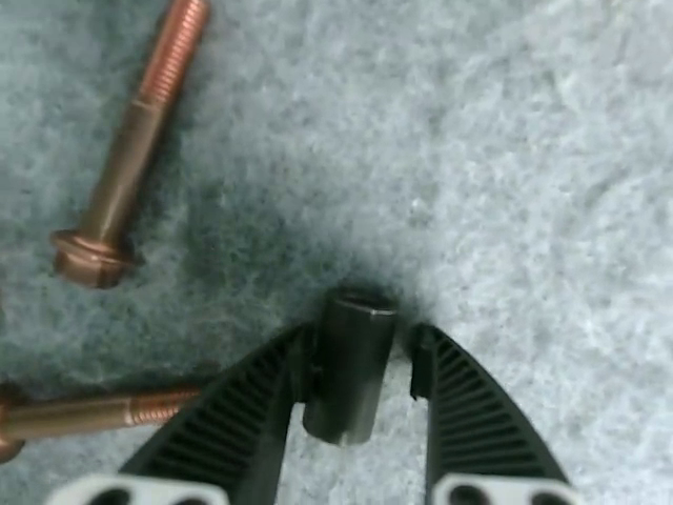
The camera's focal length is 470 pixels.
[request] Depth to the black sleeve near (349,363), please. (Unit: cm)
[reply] 10.5 centimetres
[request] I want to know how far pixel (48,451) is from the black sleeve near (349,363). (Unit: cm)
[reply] 9.1 centimetres
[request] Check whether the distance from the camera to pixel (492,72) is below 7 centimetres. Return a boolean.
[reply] False
